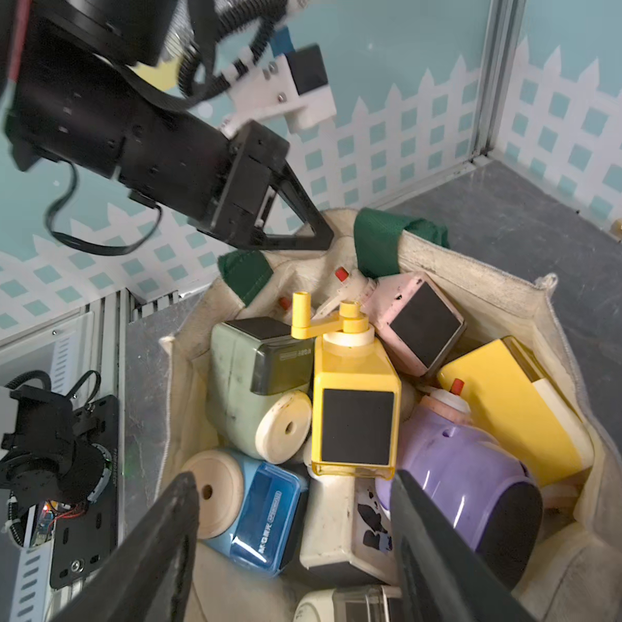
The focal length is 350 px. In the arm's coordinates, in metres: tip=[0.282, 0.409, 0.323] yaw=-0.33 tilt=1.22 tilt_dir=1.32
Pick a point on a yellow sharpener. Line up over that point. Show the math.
Yellow sharpener: pixel (356, 397)
Going straight down, the gripper lands at: (347, 581)
Gap right in the picture ≈ 0.017 m
Gap up in the picture ≈ 0.066 m
Picture right, in the arm's axes = (cos(yaw), sin(yaw)) = (cos(-0.33), sin(-0.33)) = (0.946, -0.324)
Picture up, in the arm's axes = (-sin(yaw), cos(yaw)) = (0.324, 0.946)
Move = gap right * picture right + gap up * picture up = 0.017 * (0.946, -0.324) + 0.066 * (0.324, 0.946) = (0.037, 0.057) m
New position = tip + move = (0.282, 0.409) + (0.037, 0.057) = (0.319, 0.466) m
Distance to move = sqrt(0.037^2 + 0.057^2) = 0.068 m
Lined up before the move (within 0.02 m)? 0.068 >= 0.02, so no
